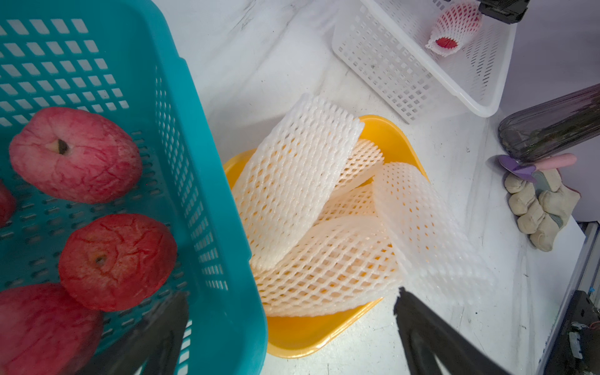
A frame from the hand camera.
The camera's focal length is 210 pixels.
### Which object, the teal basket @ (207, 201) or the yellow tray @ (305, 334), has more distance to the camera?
the yellow tray

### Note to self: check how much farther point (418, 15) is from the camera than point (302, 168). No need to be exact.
30 cm

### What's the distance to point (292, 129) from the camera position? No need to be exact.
17 cm

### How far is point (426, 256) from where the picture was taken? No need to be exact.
15 cm

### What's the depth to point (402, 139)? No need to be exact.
26 cm

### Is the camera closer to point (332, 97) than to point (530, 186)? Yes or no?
yes

